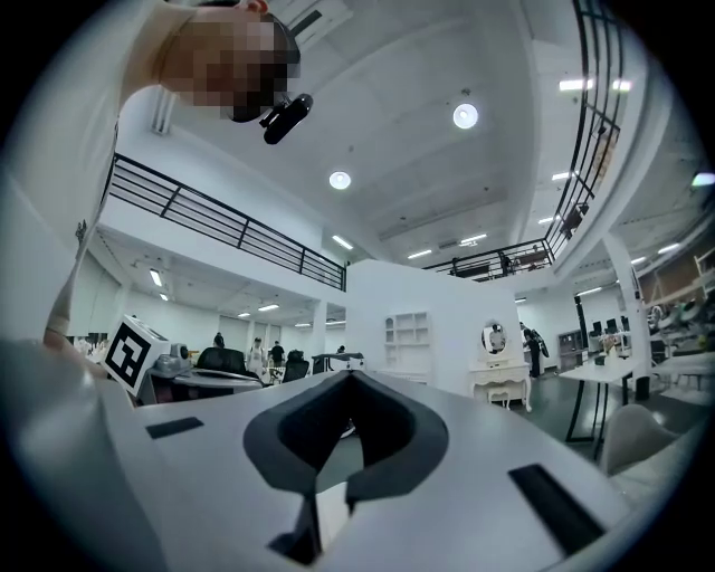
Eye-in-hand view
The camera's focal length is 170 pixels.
**Question:** Does the surface at (398,371) or the surface at (494,180) sit farther from the camera?
1) the surface at (494,180)
2) the surface at (398,371)
**Answer:** 1

**Question:** what's the real distance the surface at (458,226) to the surface at (334,254)
1) 8.33 m
2) 5.49 m
**Answer:** 2

**Question:** If I'm looking through this camera, how far away is the surface at (407,212)?
1) 6.14 m
2) 17.41 m
3) 10.34 m
**Answer:** 1

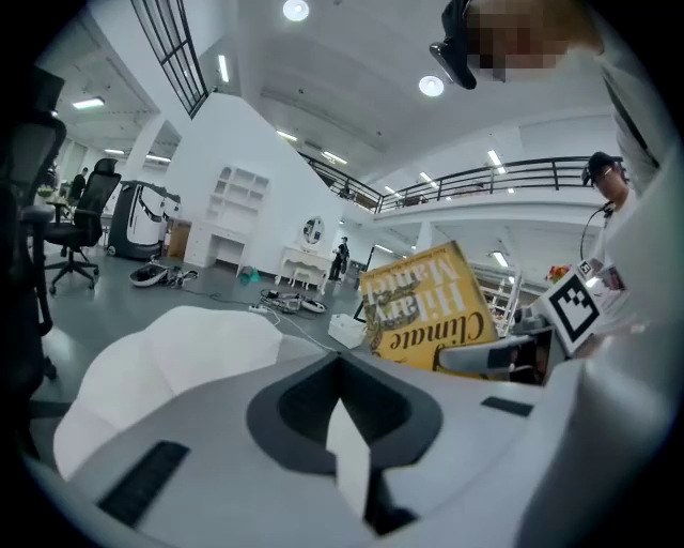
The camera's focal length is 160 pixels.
**Question:** Does the surface at (200,188) or the surface at (285,150) sit farther from the camera?
1) the surface at (285,150)
2) the surface at (200,188)
**Answer:** 1

**Question:** what's the real distance the surface at (264,337) to the surface at (203,365)
1) 1.95 m
2) 0.47 m
3) 0.96 m
4) 0.23 m
**Answer:** 4

**Question:** If I'm looking through this camera, how far away is the surface at (269,182)?
1) 2.73 m
2) 0.59 m
3) 1.27 m
4) 0.27 m
**Answer:** 1

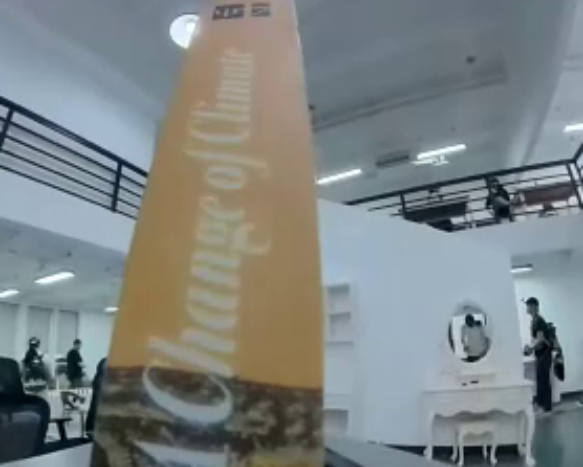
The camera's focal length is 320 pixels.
**Question:** Does the surface at (384,172) or the surface at (133,53) sit farther from the camera?
1) the surface at (133,53)
2) the surface at (384,172)
**Answer:** 2

**Question:** what's the real distance the surface at (384,172) to the surface at (514,375)
1) 6.68 m
2) 4.62 m
**Answer:** 1

**Question:** If I'm looking through this camera, how far away is the surface at (514,375)?
1) 2.74 m
2) 1.73 m
3) 1.09 m
4) 4.35 m
**Answer:** 1

